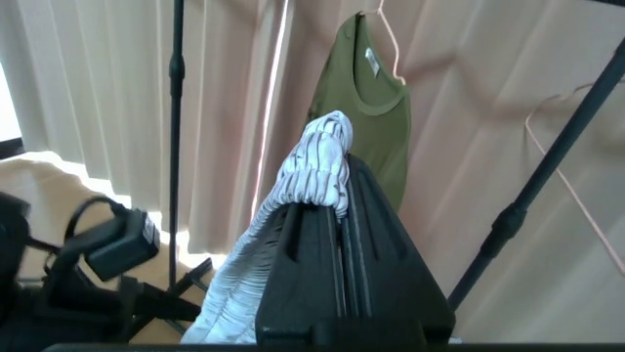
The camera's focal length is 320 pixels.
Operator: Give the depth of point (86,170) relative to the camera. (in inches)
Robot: 45 in.
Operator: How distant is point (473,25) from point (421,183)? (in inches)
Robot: 13 in.
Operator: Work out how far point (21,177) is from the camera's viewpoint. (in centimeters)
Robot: 134 cm.
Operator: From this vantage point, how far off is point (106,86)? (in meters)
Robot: 0.89 m.
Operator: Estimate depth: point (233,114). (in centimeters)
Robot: 79 cm.
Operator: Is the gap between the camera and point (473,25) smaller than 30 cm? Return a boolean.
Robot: False
